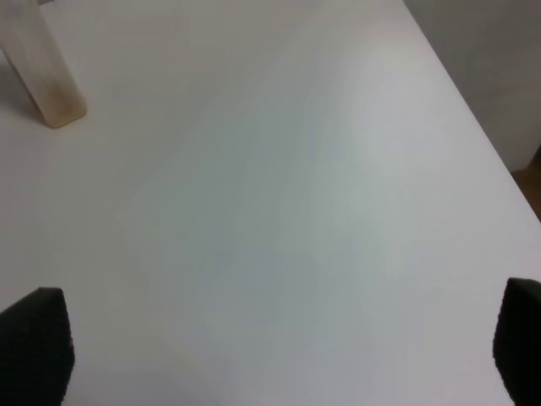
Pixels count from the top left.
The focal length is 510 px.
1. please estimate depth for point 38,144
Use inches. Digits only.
17.9
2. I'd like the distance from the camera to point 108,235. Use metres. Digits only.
0.391
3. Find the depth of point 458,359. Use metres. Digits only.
0.324
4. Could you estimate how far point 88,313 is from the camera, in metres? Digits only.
0.348
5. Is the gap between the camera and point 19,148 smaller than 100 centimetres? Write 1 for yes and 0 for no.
1
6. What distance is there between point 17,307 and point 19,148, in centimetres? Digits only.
39.2
